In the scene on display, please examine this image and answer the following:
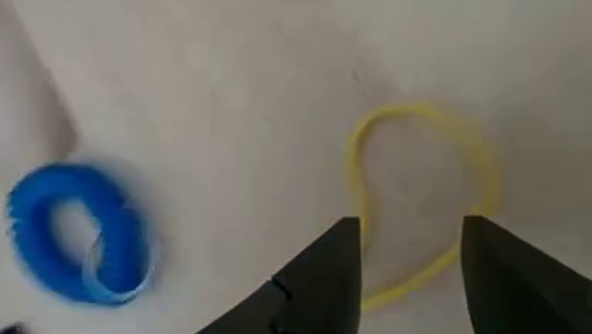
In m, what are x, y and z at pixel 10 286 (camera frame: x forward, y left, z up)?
(0.200, 0.105, -0.044)

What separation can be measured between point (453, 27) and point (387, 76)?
0.062ft

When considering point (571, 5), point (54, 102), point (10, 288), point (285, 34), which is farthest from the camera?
point (10, 288)

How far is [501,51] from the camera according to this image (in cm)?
10.3

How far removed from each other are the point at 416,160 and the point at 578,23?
1.79 inches

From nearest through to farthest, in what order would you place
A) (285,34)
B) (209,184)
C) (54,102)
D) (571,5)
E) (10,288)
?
(571,5), (285,34), (209,184), (54,102), (10,288)

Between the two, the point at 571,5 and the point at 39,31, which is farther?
the point at 39,31

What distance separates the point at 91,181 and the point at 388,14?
10.3 centimetres

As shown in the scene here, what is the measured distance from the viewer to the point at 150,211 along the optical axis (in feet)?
0.523

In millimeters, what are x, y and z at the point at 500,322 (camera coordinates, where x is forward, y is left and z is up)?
(80, -34, -26)

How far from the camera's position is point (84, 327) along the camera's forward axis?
18.6cm

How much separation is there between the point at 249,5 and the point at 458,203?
0.072 metres

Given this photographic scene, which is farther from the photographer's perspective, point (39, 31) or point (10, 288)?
point (10, 288)

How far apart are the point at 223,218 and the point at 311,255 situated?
0.220ft

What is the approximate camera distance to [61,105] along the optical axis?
0.167 meters

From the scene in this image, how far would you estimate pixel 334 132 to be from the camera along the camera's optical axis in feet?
0.411

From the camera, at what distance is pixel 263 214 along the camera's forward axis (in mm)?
141

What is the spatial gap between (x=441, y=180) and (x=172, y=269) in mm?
90

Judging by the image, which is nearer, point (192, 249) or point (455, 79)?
point (455, 79)

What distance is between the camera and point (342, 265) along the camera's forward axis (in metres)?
0.080

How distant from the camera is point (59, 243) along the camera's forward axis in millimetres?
179

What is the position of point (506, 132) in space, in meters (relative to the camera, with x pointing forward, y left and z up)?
(0.106, -0.046, 0.008)

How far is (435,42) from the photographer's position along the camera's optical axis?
0.109 meters
